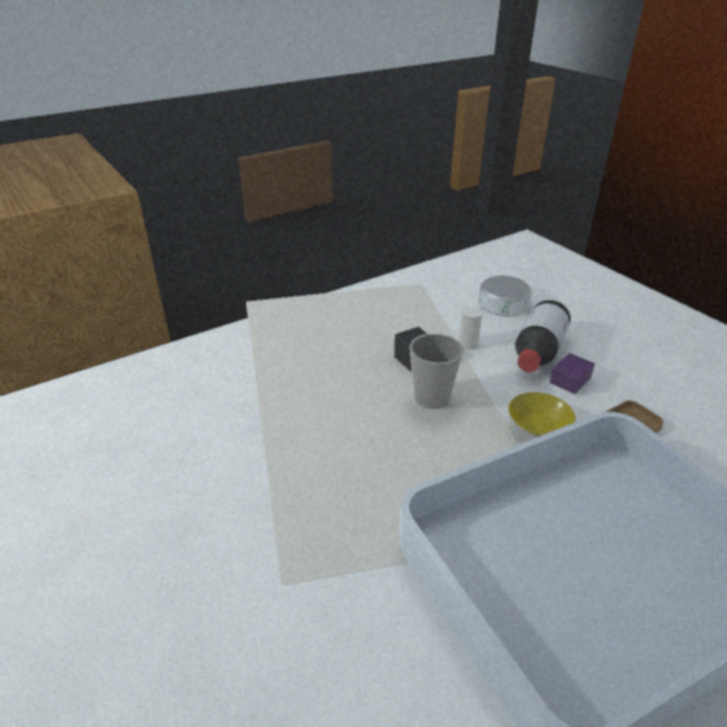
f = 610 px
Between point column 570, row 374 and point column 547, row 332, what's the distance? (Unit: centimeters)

6.8

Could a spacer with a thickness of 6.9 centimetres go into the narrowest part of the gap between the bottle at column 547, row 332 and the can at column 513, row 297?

No

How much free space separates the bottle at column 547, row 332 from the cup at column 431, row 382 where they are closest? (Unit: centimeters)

10.1

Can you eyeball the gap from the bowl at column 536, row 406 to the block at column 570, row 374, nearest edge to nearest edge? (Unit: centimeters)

5.4

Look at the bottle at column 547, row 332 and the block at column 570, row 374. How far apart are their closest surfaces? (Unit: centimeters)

1.1

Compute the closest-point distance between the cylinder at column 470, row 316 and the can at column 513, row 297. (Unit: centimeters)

8.3

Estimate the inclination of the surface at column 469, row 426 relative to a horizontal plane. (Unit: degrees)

0

